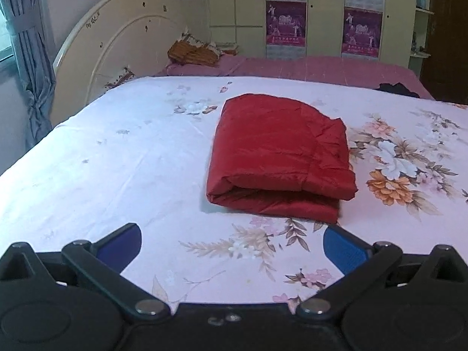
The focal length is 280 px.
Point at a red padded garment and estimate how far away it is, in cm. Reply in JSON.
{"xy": [278, 153], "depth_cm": 44.2}
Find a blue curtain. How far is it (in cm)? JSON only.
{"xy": [26, 17], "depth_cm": 70.7}
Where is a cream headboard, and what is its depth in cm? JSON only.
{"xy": [119, 28], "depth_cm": 128.9}
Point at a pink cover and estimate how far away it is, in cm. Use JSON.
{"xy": [316, 68], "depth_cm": 181.2}
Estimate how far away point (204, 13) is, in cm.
235.3
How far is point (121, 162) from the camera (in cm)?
54.4
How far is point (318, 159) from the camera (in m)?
0.442
